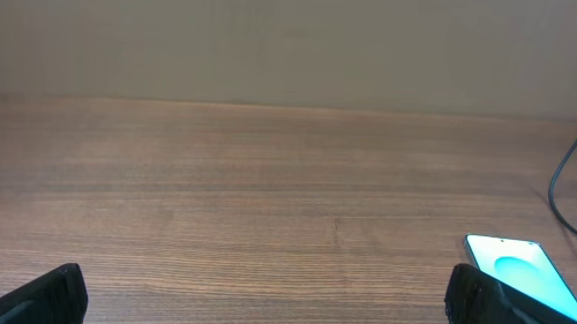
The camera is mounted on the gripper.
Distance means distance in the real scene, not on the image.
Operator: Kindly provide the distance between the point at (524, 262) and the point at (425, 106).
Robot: 358 mm.
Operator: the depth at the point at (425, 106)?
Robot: 652 mm.
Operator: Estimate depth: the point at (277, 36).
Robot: 574 mm.
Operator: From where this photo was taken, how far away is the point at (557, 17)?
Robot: 579 mm.
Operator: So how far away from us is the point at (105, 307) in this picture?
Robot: 278 mm.
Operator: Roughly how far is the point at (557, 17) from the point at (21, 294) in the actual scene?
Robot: 730 mm.
